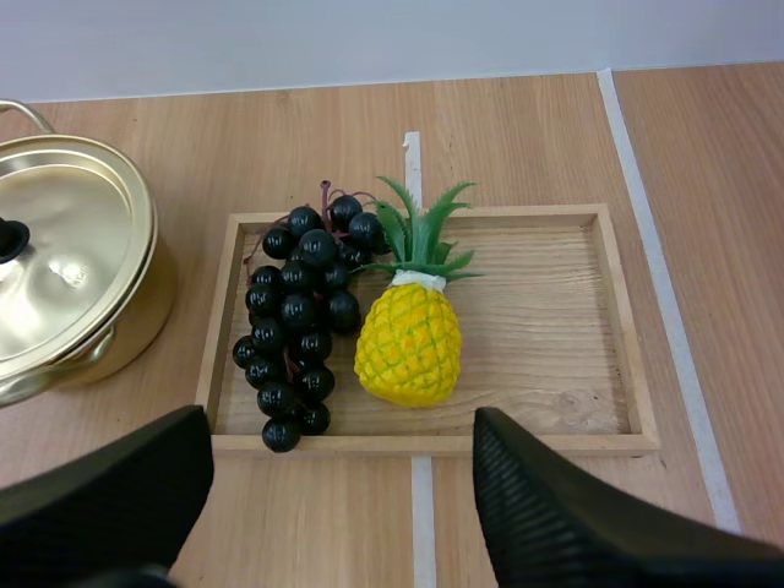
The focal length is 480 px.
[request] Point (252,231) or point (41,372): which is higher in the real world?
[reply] point (41,372)
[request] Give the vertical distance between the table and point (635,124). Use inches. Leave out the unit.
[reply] 0.0
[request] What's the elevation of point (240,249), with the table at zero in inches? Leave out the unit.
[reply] 0.6
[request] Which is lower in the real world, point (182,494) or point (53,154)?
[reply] point (53,154)
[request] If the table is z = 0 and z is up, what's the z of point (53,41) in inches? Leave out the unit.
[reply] 2.3
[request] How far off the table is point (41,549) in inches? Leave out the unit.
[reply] 8.9
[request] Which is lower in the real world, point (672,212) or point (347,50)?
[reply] point (672,212)
